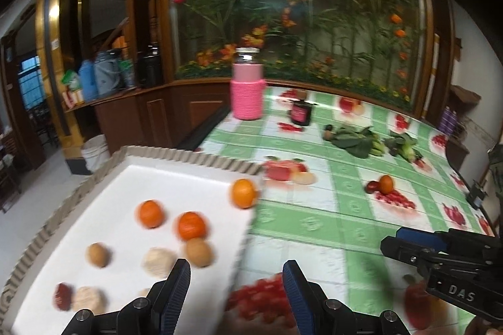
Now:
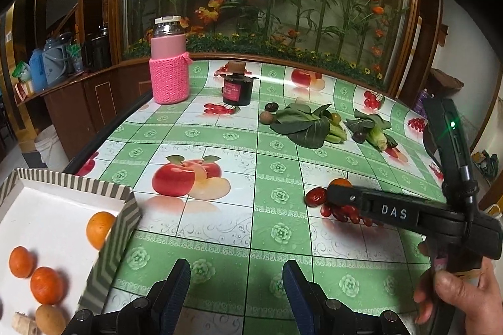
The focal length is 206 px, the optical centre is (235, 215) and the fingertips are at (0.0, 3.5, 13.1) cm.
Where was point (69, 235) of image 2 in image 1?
[201, 199]
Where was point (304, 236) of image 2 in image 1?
[368, 209]
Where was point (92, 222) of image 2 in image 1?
[240, 184]
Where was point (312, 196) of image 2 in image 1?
[369, 185]
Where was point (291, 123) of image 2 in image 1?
[346, 139]
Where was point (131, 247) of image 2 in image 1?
[258, 209]
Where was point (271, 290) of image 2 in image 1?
[356, 236]
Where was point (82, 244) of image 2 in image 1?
[219, 204]
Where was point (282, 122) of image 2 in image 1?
[339, 139]
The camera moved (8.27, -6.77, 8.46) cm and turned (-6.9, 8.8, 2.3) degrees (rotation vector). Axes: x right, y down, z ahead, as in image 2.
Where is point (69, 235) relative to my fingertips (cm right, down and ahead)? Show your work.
Match in image 1: (201, 199)
Lens distortion: too large to triangulate
Depth ≈ 15.3 cm
Right of the camera ≈ -16.3 cm
Down from the camera ≈ 1.9 cm
Offset = (right, down, depth) - fingertips = (-16.3, 1.9, 15.3) - (0.0, 3.5, 13.1) = (-16.3, -1.6, 2.2) cm
Between the fingers? no
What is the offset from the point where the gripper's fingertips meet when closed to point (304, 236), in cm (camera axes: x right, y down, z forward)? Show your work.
Match in image 1: (368, 209)
Lens distortion: large, but it mostly cancels out here
Without the rotation = (368, 209) rotated by (6.9, -8.8, -2.3) degrees = (327, 181)
Disparity in y = 181 - 236 = -55 px
Pixels from centre = 181 - 215 = -34 px
Depth = (focal length · move down - pixels from centre · move ahead) / disparity = (206 · (-6.77) - (-34) · 8.46) / (-55) = (-1394.62 - (-287.64)) / (-55) = -1106.98 / (-55) = 20.1 cm
Right of the camera ≈ 6.9 cm
Down from the camera ≈ 2.1 cm
Offset = (right, down, depth) - fingertips = (6.9, 2.1, 20.1) - (0.0, 3.5, 13.1) = (6.9, -1.4, 7.0) cm
Between the fingers? no
